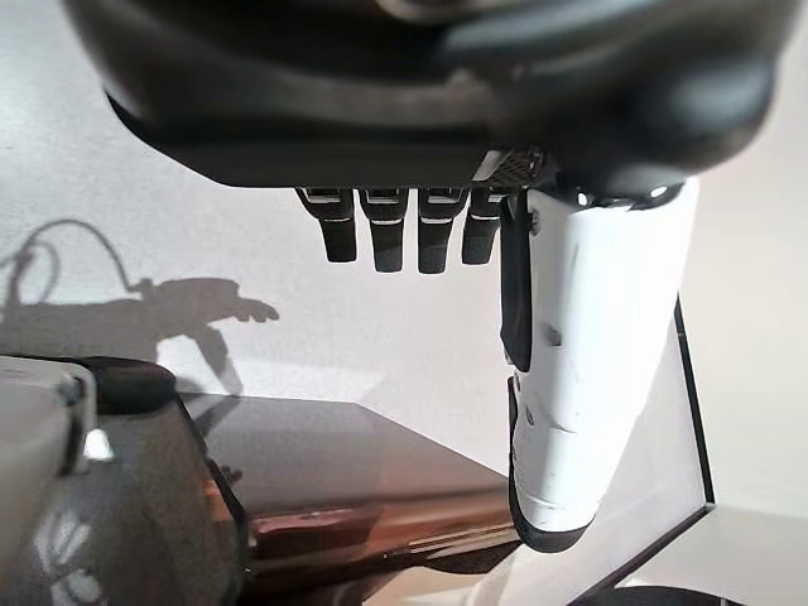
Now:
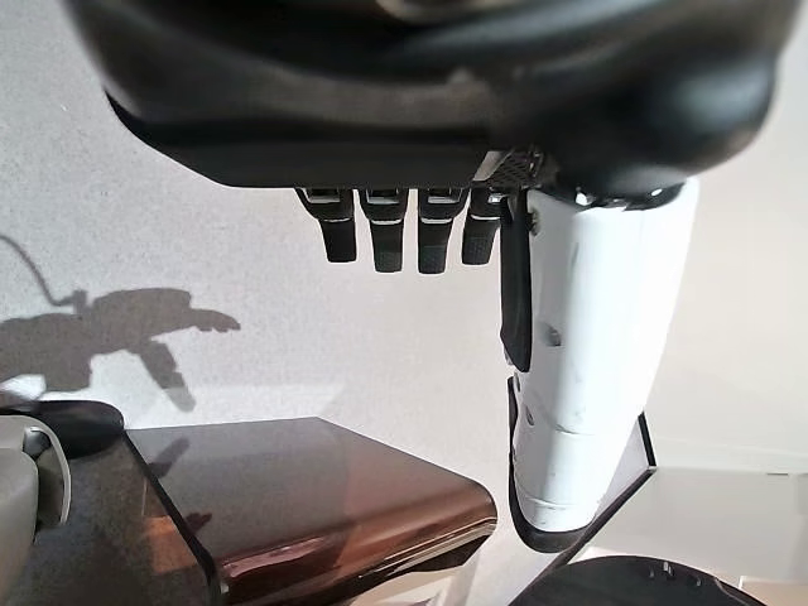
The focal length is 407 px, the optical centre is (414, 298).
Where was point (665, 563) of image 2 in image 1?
[723, 601]
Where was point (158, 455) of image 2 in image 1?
[204, 417]
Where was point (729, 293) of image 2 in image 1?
out of view
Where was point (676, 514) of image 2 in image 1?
[732, 557]
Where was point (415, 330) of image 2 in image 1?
[461, 328]
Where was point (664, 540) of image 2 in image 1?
[717, 583]
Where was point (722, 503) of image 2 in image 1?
[788, 551]
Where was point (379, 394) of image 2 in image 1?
[419, 389]
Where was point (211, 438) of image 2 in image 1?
[254, 410]
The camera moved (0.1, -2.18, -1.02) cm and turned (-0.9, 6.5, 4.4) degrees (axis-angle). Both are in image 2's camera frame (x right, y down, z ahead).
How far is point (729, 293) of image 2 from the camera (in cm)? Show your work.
Same point in image 1: out of view, so can't triangulate
Depth: about 131.2 cm
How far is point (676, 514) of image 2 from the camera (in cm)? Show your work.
Same point in image 1: (732, 557)
Lens distortion: small
Without the rotation = (732, 557) rotated by (0.9, -6.5, -4.4) degrees = (678, 507)
Disparity in y = 507 - 514 = -7 px, too small to triangulate
Depth: about 118.9 cm
